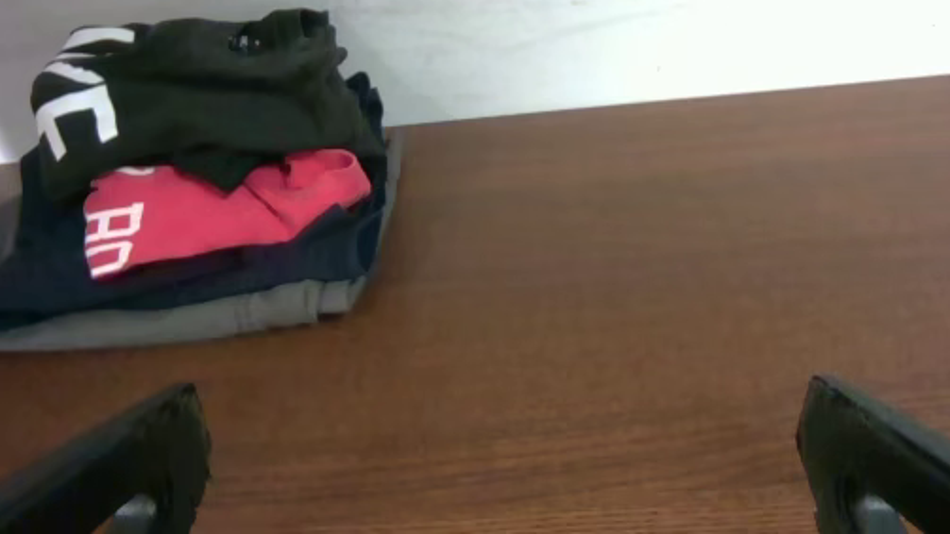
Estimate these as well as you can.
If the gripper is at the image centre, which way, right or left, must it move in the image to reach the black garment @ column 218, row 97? Left.
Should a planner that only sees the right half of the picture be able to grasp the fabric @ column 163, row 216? No.
